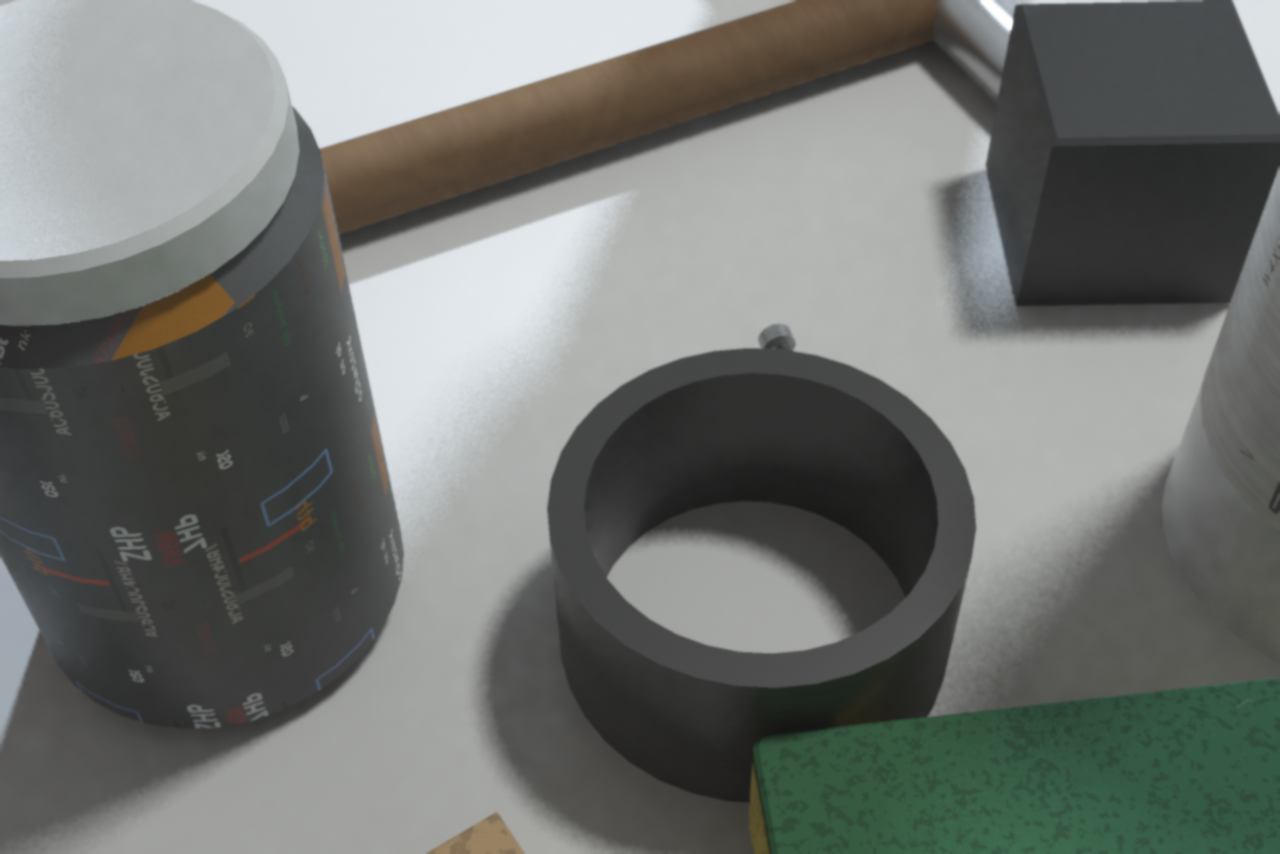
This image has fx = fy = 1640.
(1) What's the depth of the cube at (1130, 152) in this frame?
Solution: 0.414 metres
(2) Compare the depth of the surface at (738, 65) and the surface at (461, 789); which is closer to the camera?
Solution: The surface at (461, 789)
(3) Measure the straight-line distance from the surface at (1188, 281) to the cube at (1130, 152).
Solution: 0.052 metres
